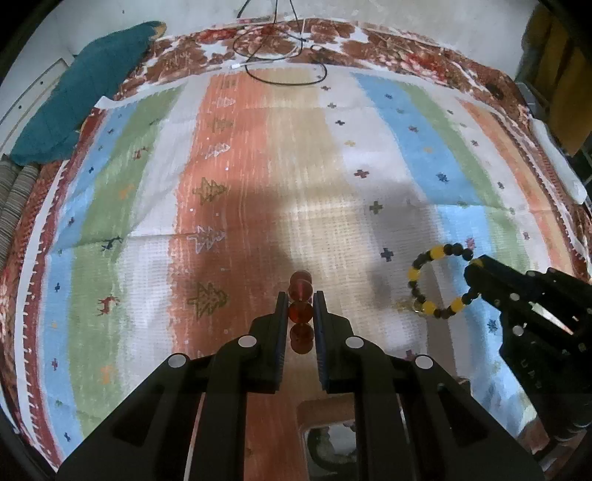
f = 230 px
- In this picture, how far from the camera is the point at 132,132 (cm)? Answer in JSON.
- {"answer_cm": 31.3}
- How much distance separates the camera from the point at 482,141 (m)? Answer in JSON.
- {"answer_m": 0.377}
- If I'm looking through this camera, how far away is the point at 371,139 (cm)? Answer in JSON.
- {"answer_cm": 31.7}
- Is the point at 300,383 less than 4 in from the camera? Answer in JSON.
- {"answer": false}
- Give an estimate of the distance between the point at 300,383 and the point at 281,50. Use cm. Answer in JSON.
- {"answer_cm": 71.2}
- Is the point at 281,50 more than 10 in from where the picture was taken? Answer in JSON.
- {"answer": true}
